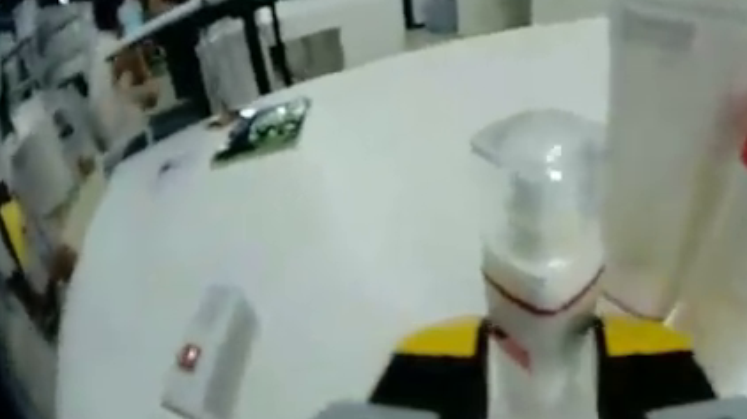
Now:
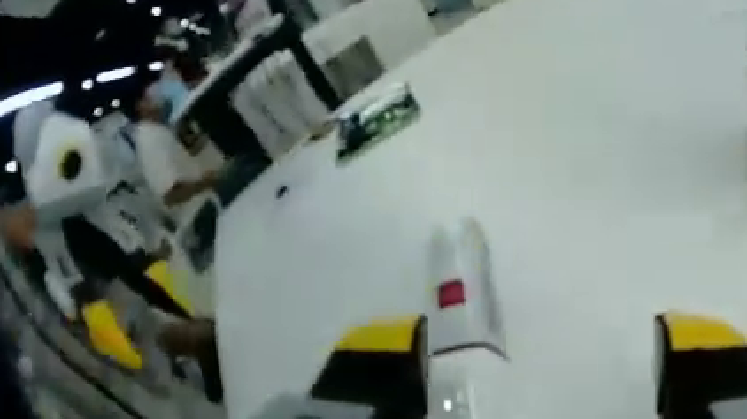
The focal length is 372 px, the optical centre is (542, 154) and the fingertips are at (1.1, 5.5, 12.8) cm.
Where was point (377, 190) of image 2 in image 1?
[235, 205]
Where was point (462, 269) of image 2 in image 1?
[209, 337]
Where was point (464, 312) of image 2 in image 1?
[194, 380]
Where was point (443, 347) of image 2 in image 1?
[172, 404]
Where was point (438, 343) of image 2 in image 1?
[170, 398]
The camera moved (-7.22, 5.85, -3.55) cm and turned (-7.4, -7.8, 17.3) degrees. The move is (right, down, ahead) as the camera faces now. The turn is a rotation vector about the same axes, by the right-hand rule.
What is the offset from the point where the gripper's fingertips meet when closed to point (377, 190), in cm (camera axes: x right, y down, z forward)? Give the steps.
Match in image 1: (235, 205)
Lens distortion: too large to triangulate
Depth ≈ 30.3 cm
Right of the camera ≈ -14.4 cm
Down from the camera ≈ 3.1 cm
From the fingertips = (right, down, depth) − fingertips = (-14.4, 3.1, 30.3) − (1.1, 5.5, 12.8) = (-15.5, -2.4, 17.5) cm
If I closed now, would that point be between the fingertips? no
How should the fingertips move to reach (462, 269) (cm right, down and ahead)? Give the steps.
Match in image 1: (209, 337)
Lens distortion: too large to triangulate
Depth ≈ 16.9 cm
Right of the camera ≈ -3.8 cm
Down from the camera ≈ 5.5 cm
From the fingertips = (right, down, depth) − fingertips = (-3.8, 5.5, 16.9) − (1.1, 5.5, 12.8) = (-4.9, 0.0, 4.1) cm
If I closed now, would that point be between the fingertips? no
